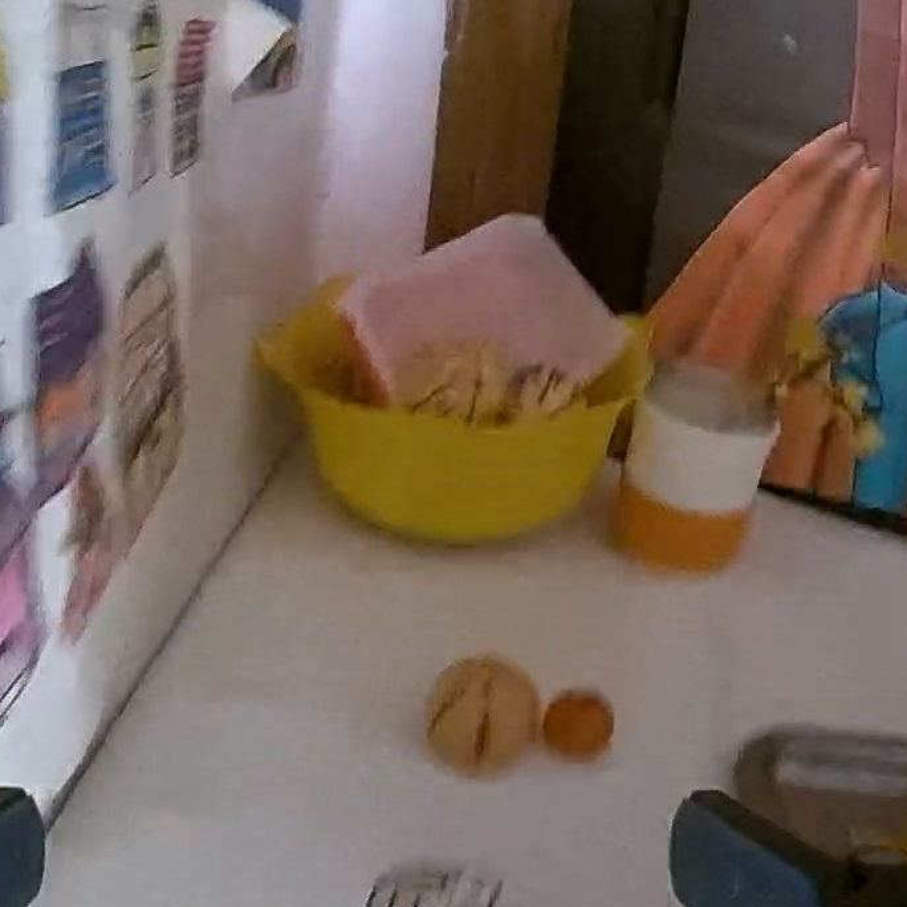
If the orange-and-white cup were pushed directly away from the centre of the photo, which way would it move in the image, right or left?
Answer:
right
Is more or less of the orange-and-white cup found on the photo's left half than on its right half?
Answer:
less
